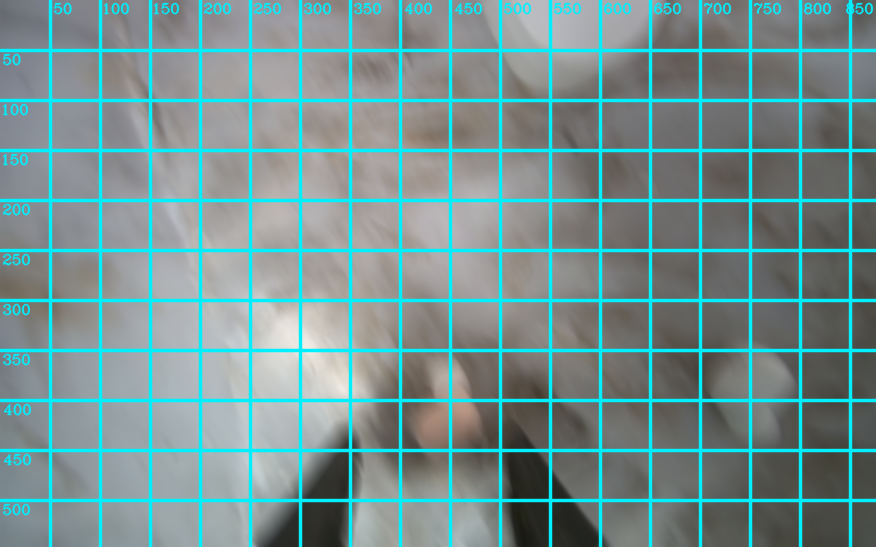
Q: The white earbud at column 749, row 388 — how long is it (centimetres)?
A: Roughly 2.6 cm.
